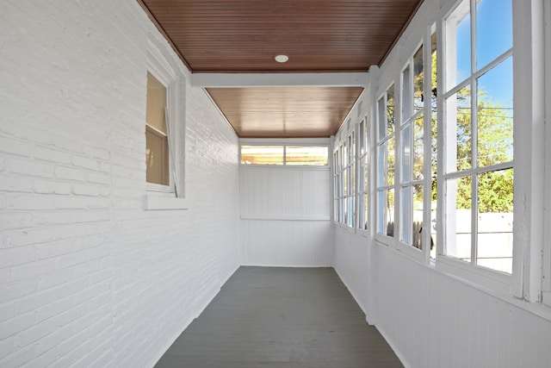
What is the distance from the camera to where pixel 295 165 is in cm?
803

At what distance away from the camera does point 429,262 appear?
8.26ft

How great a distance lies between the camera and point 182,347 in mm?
3420

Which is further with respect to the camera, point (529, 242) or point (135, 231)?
point (135, 231)

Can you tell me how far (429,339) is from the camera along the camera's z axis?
2.47 metres

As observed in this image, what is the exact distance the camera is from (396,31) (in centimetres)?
316

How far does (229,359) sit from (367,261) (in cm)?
199

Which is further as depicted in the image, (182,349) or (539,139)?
(182,349)

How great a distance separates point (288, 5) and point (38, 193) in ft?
6.79

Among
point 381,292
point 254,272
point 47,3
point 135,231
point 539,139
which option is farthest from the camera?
point 254,272

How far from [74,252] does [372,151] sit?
3.17m

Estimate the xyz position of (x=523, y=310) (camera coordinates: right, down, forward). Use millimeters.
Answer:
(981, 500, 1475)

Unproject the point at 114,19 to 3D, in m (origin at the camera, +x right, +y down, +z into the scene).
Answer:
(-1.01, -1.03, 2.33)

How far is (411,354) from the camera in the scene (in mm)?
2832

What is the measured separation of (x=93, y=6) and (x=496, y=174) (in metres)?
2.27

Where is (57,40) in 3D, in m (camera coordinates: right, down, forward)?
(-1.03, -0.68, 1.75)

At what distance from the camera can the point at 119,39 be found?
2.40 m

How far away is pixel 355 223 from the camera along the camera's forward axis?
5.42 metres

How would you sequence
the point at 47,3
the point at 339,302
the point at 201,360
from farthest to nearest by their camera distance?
the point at 339,302
the point at 201,360
the point at 47,3

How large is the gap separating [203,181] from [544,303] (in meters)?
3.90

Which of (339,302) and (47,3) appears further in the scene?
(339,302)

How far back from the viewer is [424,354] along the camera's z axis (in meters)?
2.55

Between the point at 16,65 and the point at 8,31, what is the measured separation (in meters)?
0.12
